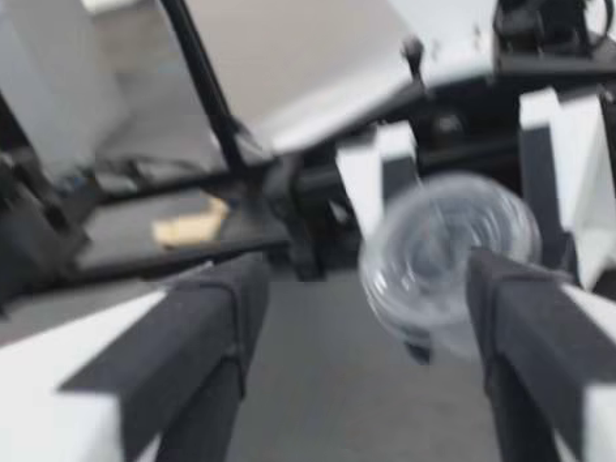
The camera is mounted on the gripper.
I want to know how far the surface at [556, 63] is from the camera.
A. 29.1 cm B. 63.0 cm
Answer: A.
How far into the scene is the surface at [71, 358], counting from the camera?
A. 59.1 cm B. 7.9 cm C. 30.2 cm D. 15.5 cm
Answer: B.
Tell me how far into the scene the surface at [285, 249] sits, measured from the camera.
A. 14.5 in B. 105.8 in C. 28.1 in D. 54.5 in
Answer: C.
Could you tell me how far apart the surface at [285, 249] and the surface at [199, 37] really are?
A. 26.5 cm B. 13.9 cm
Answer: A.
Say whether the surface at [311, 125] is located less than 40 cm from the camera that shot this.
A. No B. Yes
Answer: A.
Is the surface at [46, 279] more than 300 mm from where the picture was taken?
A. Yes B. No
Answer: A.
